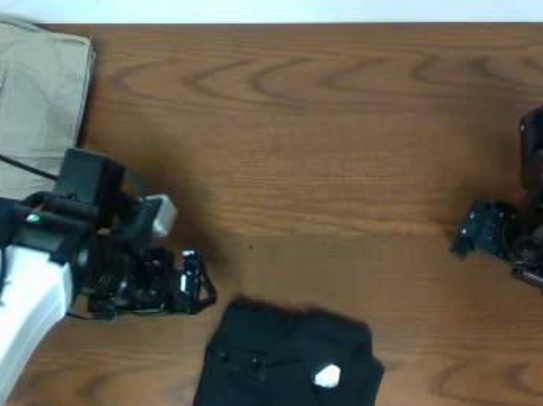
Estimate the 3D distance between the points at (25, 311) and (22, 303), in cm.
0.6
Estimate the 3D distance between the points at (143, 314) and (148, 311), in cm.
1.4
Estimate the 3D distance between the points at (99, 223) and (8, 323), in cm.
18.9
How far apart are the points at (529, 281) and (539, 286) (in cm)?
1.1
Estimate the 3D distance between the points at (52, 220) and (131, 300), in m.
0.160
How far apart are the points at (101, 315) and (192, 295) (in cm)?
12.5
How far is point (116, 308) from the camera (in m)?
0.733
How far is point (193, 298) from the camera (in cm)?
71.2
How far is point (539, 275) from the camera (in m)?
0.753
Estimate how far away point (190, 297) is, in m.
0.711
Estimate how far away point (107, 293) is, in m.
0.685
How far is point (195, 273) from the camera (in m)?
0.716
